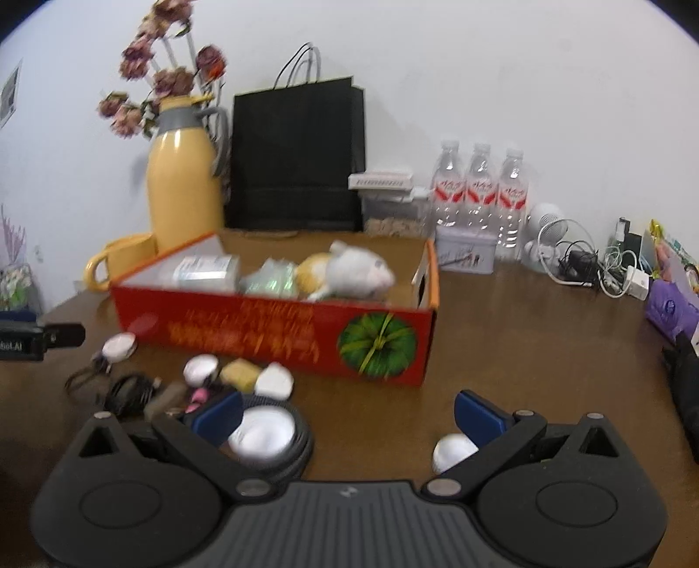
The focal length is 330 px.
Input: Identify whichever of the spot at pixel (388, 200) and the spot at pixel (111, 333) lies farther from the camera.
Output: The spot at pixel (388, 200).
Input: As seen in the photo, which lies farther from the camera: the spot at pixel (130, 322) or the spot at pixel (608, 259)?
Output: The spot at pixel (608, 259).
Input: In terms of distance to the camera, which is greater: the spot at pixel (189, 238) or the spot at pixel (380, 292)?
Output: The spot at pixel (189, 238).
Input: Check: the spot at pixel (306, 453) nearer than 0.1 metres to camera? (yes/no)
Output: No.
